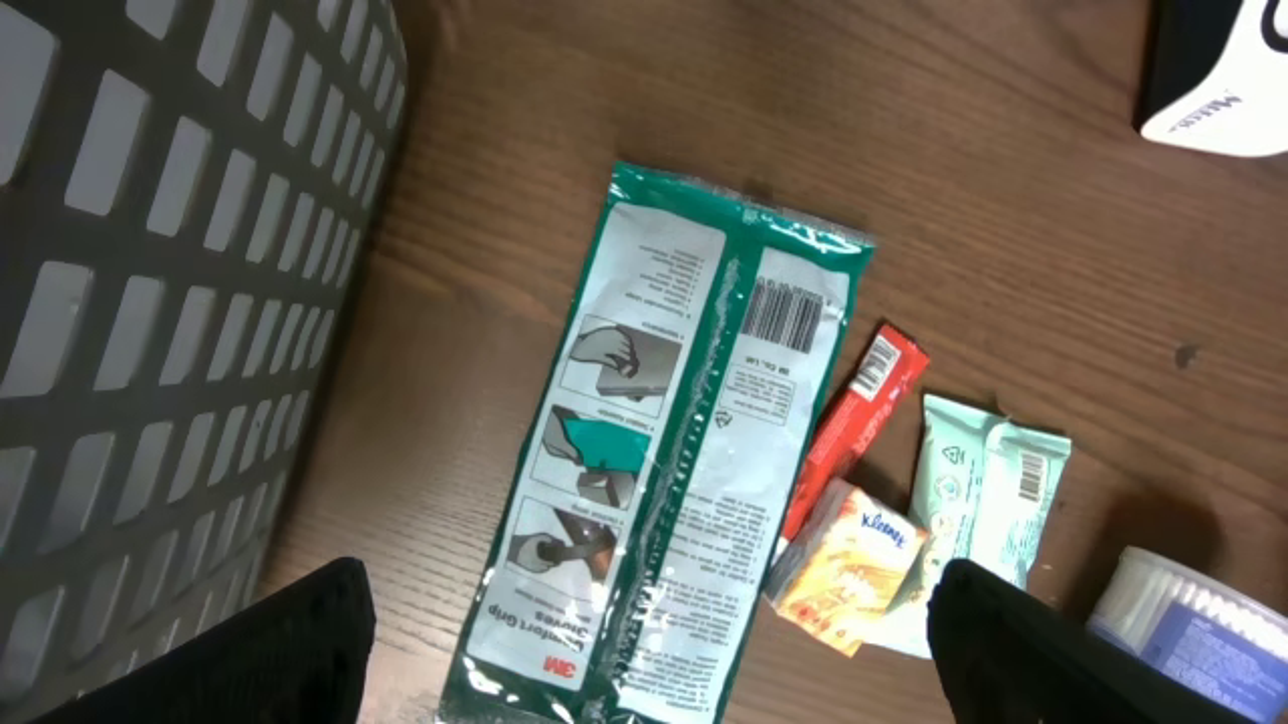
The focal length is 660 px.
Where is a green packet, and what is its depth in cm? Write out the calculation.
Position in the image: (713, 302)
Edges: (528, 438), (781, 520)
Apparent span = sqrt((781 - 528)^2 + (520 - 438)^2) = 266 px
Actual span: about 13.1 cm
Distance from the camera = focal length * actual span / apparent span = 660 * 13.1 / 266 = 32.5 cm
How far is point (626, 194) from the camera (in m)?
0.330
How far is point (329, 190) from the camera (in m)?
0.232
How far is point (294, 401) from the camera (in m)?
0.272
